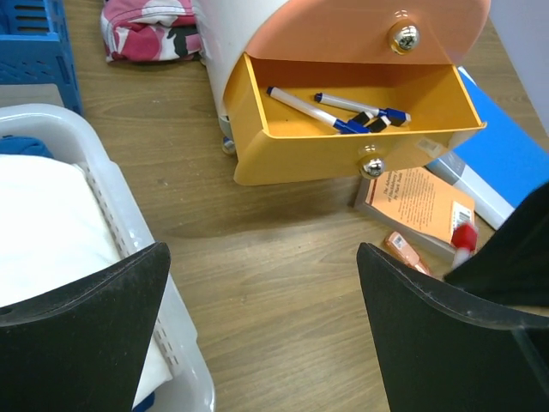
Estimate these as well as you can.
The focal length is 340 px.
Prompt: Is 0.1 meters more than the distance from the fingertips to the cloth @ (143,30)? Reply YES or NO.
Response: NO

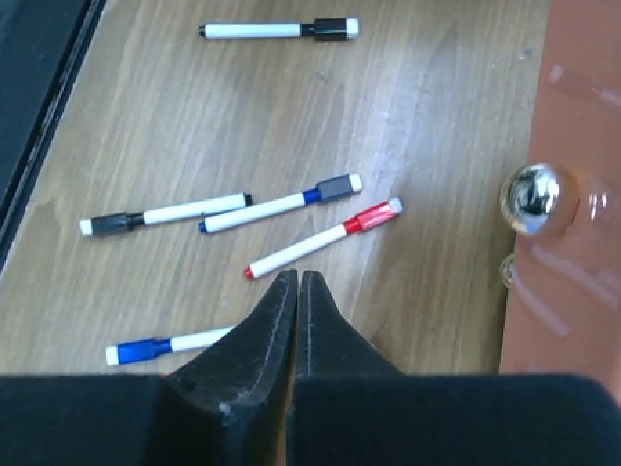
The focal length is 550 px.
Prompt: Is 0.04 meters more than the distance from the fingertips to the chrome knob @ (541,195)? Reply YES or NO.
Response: NO

